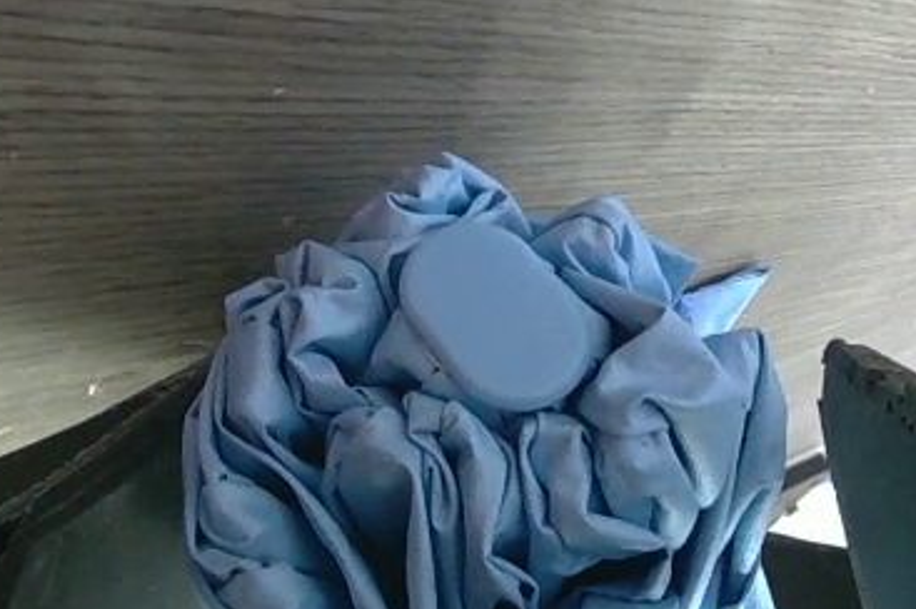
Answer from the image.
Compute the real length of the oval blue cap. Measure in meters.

0.020

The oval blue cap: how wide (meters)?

0.014

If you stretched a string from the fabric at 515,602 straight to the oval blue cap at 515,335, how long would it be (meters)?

0.024

